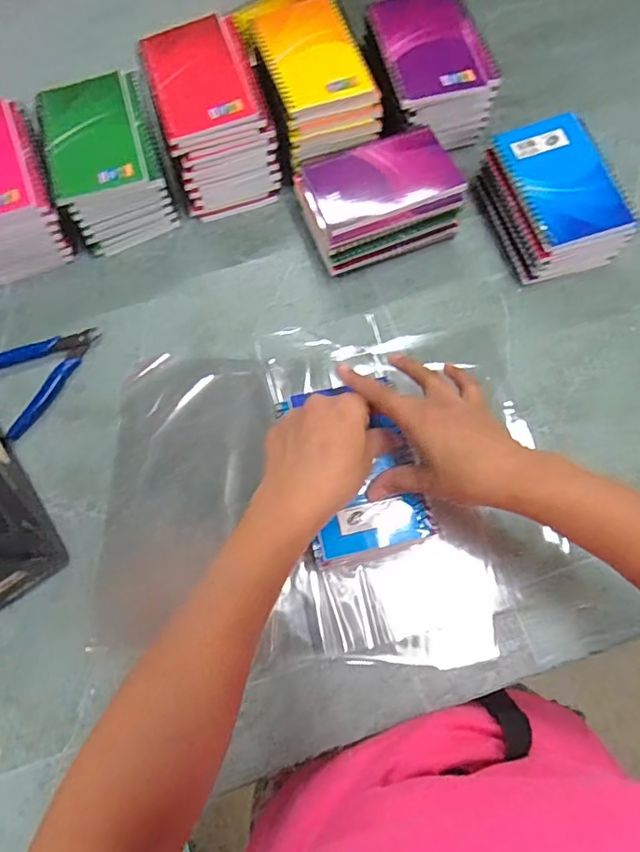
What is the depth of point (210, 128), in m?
0.488
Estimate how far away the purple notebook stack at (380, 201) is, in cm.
51.0
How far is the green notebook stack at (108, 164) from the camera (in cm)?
53.1
